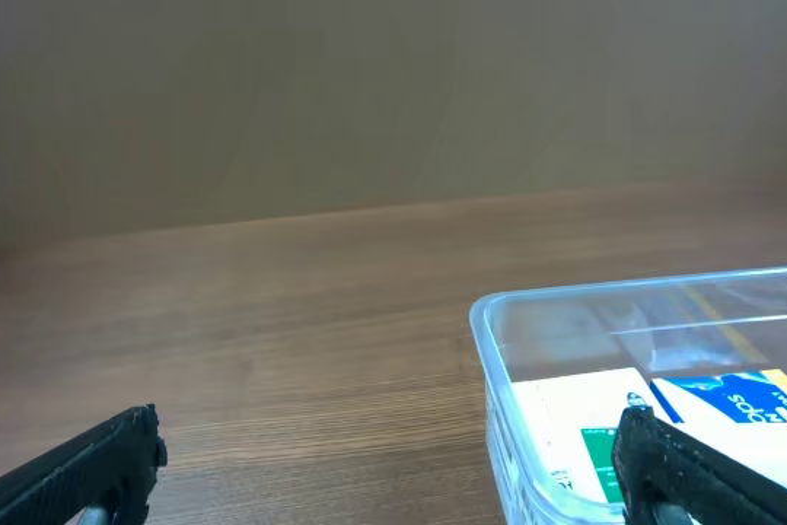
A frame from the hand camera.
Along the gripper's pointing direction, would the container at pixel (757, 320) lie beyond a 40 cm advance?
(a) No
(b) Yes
(a)

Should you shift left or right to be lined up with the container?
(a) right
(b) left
(a)

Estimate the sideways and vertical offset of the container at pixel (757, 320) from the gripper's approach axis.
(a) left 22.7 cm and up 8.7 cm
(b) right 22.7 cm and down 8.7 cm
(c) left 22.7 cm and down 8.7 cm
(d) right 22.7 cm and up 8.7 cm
(b)

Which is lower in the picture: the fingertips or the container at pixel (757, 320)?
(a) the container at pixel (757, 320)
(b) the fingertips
(b)

